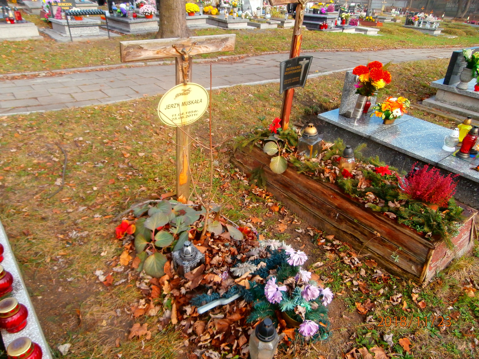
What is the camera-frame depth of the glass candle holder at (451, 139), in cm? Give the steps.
Edge pixels: (455, 127), (449, 151)
Actual size across the line of sight ≈ 21.3 cm
Size in the image = √((455 - 449)² + (151 - 127)²) = 25 px
Focal length ≈ 330 px
Distance = focal length × actual size / size in the image = 330 × 21.3 / 25 = 281.2 cm
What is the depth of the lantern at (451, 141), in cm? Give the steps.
Edge pixels: (455, 127), (449, 151)
Actual size across the line of sight ≈ 21.4 cm
Size in the image = √((455 - 449)² + (151 - 127)²) = 25 px
Distance = focal length × actual size / size in the image = 330 × 21.4 / 25 = 282.5 cm
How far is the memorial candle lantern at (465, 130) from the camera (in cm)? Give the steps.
Edge pixels: (470, 116), (460, 142)
Actual size across the line of sight ≈ 24.4 cm
Size in the image = √((470 - 460)² + (142 - 116)²) = 28 px
Distance = focal length × actual size / size in the image = 330 × 24.4 / 28 = 287.6 cm
